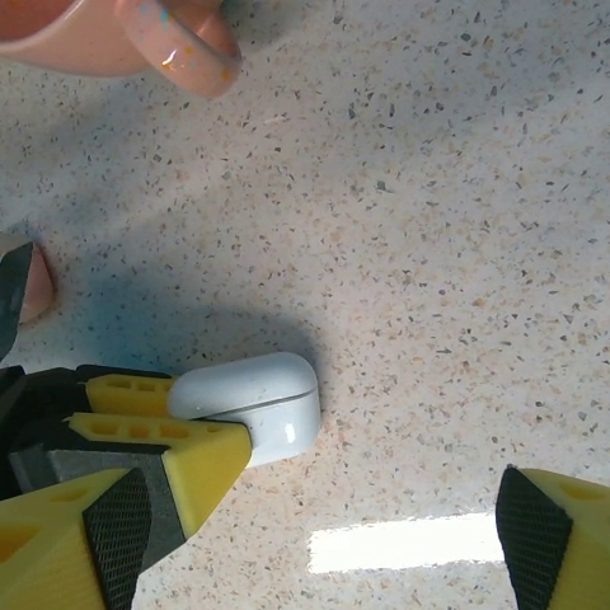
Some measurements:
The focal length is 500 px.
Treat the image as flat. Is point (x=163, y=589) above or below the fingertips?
In the image, point (x=163, y=589) is below the fingertips.
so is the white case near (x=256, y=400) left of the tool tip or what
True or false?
True.
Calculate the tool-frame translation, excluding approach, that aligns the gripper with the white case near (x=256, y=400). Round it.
It's 2cm to the left and 4cm down in the gripper's frame.
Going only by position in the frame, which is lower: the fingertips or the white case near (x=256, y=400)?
The fingertips are lower in the frame.
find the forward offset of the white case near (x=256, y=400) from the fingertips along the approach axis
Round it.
About 9cm along the axis.
